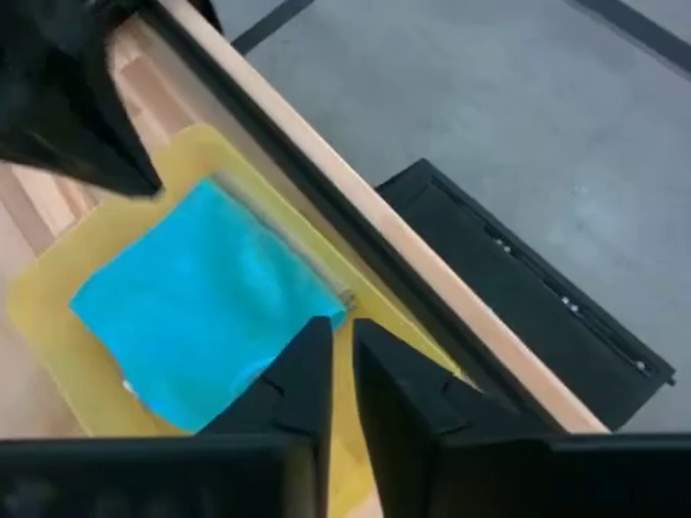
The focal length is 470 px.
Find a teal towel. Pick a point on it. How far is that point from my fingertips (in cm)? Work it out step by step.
Where the fingertips would meet: at (354, 336), depth ≈ 10.9 cm
Teal towel: at (197, 304), depth ≈ 32.2 cm
Ahead = object depth - fingertip depth = 32.2 - 10.9 = 21.3 cm
Right of the fingertips ≈ -8.6 cm
Down from the fingertips ≈ 1.4 cm
Total distance = √(ahead² + right² + down²) = √(21.3² + (-8.6)² + 1.4²) = 23.0 cm
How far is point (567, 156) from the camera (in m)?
1.205
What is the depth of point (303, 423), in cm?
6.1
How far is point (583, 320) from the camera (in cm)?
63.2
